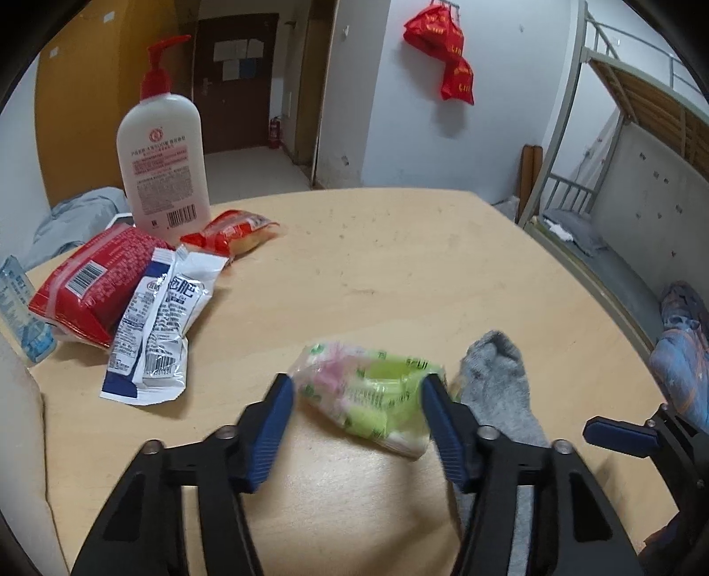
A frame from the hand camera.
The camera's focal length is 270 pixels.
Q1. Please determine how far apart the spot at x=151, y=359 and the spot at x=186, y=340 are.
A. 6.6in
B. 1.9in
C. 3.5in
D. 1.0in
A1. D

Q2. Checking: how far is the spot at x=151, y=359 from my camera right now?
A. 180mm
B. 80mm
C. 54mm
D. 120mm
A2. D

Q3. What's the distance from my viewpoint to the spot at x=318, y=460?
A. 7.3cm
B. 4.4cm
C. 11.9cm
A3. C

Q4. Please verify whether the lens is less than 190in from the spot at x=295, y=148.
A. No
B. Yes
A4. B

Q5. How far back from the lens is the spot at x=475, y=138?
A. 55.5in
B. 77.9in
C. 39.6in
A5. A

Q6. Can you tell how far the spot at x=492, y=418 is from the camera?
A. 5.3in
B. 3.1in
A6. A

